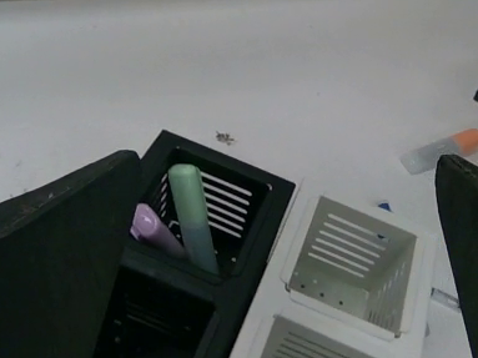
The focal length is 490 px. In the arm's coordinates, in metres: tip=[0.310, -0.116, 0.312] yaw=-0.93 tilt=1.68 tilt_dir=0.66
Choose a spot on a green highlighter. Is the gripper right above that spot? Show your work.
Green highlighter: at (192, 217)
Where the gripper would land: (226, 351)
Offset right in the picture ≈ -0.032 m
Offset up in the picture ≈ 0.096 m
Picture right, in the arm's axes = (cos(yaw), sin(yaw)) = (cos(-0.93), sin(-0.93)) = (0.598, -0.802)
Picture up, in the arm's axes = (-sin(yaw), cos(yaw)) = (0.802, 0.598)
Move = offset right × picture right + offset up × picture up = -0.032 × (0.598, -0.802) + 0.096 × (0.802, 0.598) = (0.058, 0.083) m
Goal = tip + move = (0.310, -0.116) + (0.058, 0.083) = (0.368, -0.033) m
Distance to move = √(0.058² + 0.083²) = 0.101 m
Lined up (within 0.02 m)? 0.101 ≥ 0.02, so no
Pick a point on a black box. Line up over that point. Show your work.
Black box: at (272, 198)
Where the gripper would land: (226, 351)
Offset right in the picture ≈ 0.020 m
Offset up in the picture ≈ 0.101 m
Picture right, in the arm's axes = (cos(yaw), sin(yaw)) = (cos(-0.93), sin(-0.93)) = (0.598, -0.802)
Picture up, in the arm's axes = (-sin(yaw), cos(yaw)) = (0.802, 0.598)
Move = offset right × picture right + offset up × picture up = 0.020 × (0.598, -0.802) + 0.101 × (0.802, 0.598) = (0.093, 0.044) m
Goal = tip + move = (0.310, -0.116) + (0.093, 0.044) = (0.403, -0.072) m
Distance to move = √(0.093² + 0.044²) = 0.103 m
Already lined up (within 0.02 m)? 0.103 ≥ 0.02, so no
